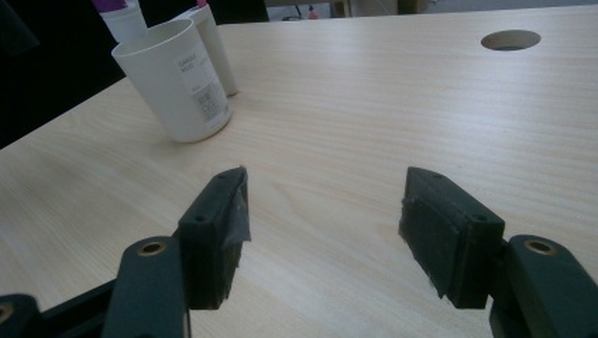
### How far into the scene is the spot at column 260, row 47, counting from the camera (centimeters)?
Somewhere near 46.7 centimeters.

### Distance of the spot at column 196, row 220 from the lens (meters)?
Approximately 0.069 meters.

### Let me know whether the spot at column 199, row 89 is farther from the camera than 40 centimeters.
no

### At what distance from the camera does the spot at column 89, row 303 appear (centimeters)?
Roughly 6.1 centimeters from the viewpoint.

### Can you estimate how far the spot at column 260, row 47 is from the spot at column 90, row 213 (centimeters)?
approx 32.6 centimeters

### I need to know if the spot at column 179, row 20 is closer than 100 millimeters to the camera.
no

